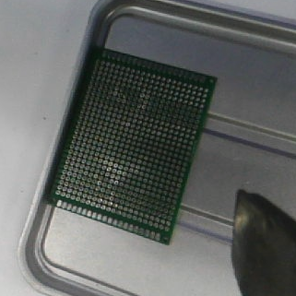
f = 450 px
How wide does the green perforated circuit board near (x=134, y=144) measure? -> 6.3 centimetres
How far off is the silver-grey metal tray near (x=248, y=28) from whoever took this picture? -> 21.4 centimetres
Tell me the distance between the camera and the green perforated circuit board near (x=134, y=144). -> 21.7 centimetres
